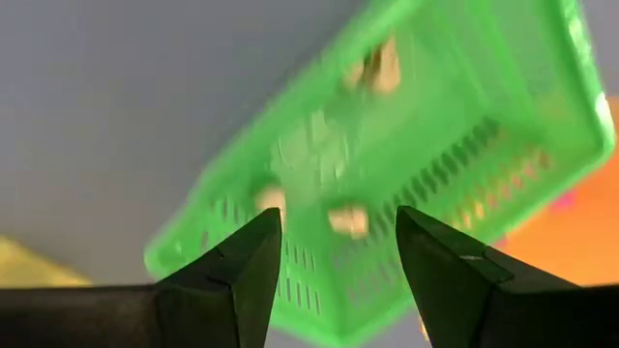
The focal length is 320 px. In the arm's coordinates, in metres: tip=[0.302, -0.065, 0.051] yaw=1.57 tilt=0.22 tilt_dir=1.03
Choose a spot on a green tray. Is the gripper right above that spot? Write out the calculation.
Green tray: at (467, 146)
Where the gripper would land: (307, 160)
Gap right in the picture ~ 0.084 m
Gap up in the picture ~ 0.004 m
Picture right, in the arm's axes = (cos(yaw), sin(yaw)) = (cos(1.57), sin(1.57)) = (0.001, 1.000)
Picture up, in the arm's axes = (-sin(yaw), cos(yaw)) = (-1.000, 0.001)
Move = gap right * picture right + gap up * picture up = 0.084 * (0.001, 1.000) + 0.004 * (-1.000, 0.001) = (-0.004, 0.084) m
Goal = tip + move = (0.302, -0.065) + (-0.004, 0.084) = (0.298, 0.019) m
Distance to move = sqrt((-0.004)**2 + 0.084**2) = 0.084 m
Lined up (within 0.02 m)? 0.084 >= 0.02, so no
